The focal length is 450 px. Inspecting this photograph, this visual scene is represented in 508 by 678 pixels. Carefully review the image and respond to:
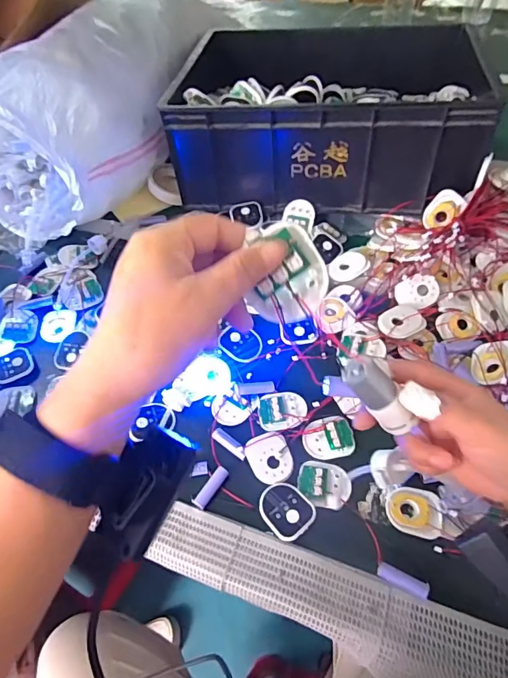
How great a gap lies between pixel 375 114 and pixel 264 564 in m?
0.582

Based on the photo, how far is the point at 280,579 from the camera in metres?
0.457

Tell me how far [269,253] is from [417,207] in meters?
0.553

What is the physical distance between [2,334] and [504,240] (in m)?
0.712

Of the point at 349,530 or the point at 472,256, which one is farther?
the point at 472,256

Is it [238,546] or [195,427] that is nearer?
[238,546]

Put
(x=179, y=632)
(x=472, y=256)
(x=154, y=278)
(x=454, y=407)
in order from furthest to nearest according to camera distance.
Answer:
1. (x=179, y=632)
2. (x=472, y=256)
3. (x=454, y=407)
4. (x=154, y=278)

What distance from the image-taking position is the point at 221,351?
0.599 meters

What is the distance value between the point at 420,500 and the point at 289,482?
5.57 inches

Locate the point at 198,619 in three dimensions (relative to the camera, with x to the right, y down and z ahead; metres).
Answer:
(-0.127, 0.644, 1.007)

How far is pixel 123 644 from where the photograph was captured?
555 mm

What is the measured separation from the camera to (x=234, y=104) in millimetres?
706

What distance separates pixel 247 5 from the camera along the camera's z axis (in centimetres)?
146.3

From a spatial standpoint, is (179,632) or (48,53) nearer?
(48,53)

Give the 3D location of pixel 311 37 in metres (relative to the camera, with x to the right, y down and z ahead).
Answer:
(0.104, -0.546, 0.842)

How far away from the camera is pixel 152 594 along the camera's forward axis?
1057 millimetres

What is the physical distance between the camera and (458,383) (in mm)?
312

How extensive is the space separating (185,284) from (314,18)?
1520 millimetres

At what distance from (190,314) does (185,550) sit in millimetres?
355

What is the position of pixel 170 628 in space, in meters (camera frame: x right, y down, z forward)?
(-0.189, 0.657, 0.993)

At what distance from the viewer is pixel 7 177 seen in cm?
79.0

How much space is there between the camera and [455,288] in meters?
0.629

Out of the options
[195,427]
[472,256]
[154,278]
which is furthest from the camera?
[472,256]
